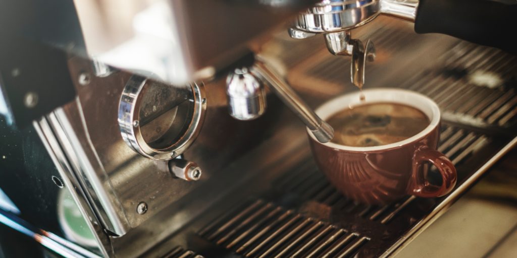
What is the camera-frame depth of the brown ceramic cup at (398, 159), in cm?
84.6
